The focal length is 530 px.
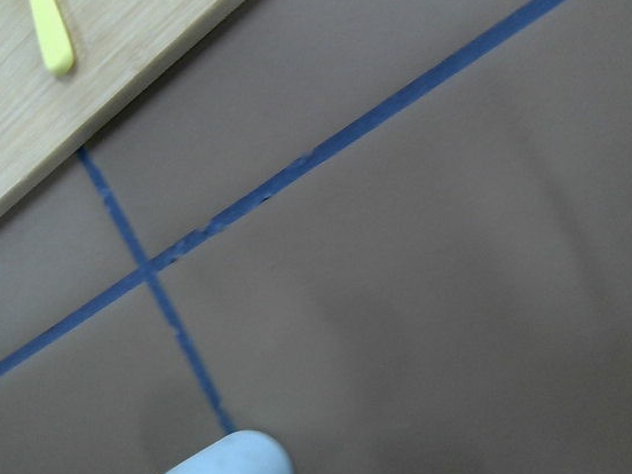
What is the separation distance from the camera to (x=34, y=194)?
0.378 meters

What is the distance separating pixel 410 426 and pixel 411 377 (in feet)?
0.097

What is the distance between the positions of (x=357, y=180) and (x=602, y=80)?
0.440 ft

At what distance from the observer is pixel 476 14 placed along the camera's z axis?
0.282 meters

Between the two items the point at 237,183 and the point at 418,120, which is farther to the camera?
the point at 237,183

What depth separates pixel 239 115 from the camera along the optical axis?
326 millimetres

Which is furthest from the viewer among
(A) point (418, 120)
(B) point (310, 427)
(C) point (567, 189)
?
(B) point (310, 427)

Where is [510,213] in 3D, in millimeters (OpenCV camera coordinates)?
(104, -13, 284)

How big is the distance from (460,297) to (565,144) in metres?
0.096

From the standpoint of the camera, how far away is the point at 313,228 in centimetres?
31.7

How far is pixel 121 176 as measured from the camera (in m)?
0.355

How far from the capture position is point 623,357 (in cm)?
27.2

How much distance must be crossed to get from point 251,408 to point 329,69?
0.215 m

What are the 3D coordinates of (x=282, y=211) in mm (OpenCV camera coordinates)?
(-21, -16, 322)

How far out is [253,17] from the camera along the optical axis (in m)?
0.319

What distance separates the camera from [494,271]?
11.35 inches

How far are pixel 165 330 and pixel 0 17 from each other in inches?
9.35

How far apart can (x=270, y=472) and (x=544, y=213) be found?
8.26 inches

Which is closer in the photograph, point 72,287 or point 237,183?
point 237,183

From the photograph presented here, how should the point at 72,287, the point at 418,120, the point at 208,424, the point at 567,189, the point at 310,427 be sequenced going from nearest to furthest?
the point at 567,189, the point at 418,120, the point at 310,427, the point at 208,424, the point at 72,287

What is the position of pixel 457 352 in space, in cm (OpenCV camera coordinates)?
(8.0, 6.5, 29.7)

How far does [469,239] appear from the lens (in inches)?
11.46

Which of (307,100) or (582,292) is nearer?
(582,292)
